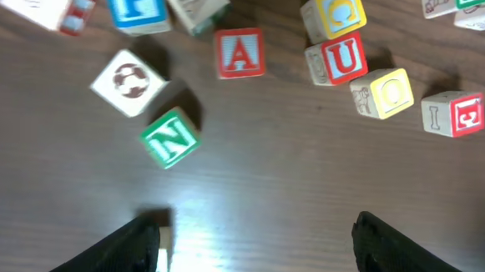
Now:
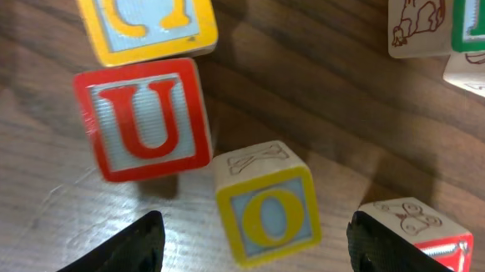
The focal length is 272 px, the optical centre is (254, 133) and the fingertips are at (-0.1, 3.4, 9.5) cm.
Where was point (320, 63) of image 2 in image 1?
[392, 28]
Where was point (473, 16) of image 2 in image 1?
out of view
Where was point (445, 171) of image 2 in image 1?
[463, 74]
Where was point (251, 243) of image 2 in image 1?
[386, 106]
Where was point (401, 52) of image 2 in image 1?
[431, 15]
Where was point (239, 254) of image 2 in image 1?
[382, 112]
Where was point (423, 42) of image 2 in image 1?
[442, 8]
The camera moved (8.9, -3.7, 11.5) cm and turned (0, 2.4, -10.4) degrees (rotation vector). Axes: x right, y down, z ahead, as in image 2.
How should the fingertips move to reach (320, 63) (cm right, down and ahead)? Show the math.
Same point in image 1: (392, 28)
Lens distortion: small
Corrected for the turn = (392, 28) rotated by (0, -2.4, 10.4) degrees = (394, 55)
Disparity in x = 394 - 320 = 74 px
Pixels from centre = 394 - 254 = 140 px
Depth = (focal length × move right - pixels from centre × move ahead) / disparity = (272 × 8.9 - 140 × 11.5) / 74 = (2420.8 - 1610) / 74 = 810.8 / 74 = 11.0 cm
Right of the camera = (x - centre x) × depth / focal length = (320 - 254) × 11.0 / 272 = 2.7 cm
Down from the camera = (y - centre y) × depth / focal length = (63 - 133) × 11.0 / 272 = -2.8 cm
From the fingertips = (right, down, depth) - fingertips = (2.7, -2.8, 11.0) - (-0.1, 3.4, 9.5) = (2.8, -6.2, 1.5) cm
If I closed now, would that point be between the fingertips? no
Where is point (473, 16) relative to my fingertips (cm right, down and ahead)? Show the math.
Same point in image 1: out of view, so can't triangulate
Estimated depth ≈ 8.1 cm
Right of the camera = (x - centre x) × depth / focal length = (473 - 254) × 8.1 / 272 = 6.5 cm
Down from the camera = (y - centre y) × depth / focal length = (16 - 133) × 8.1 / 272 = -3.5 cm
From the fingertips = (right, down, depth) - fingertips = (6.5, -3.5, 8.1) - (-0.1, 3.4, 9.5) = (6.6, -6.9, -1.4) cm
If I closed now, would that point be between the fingertips? no
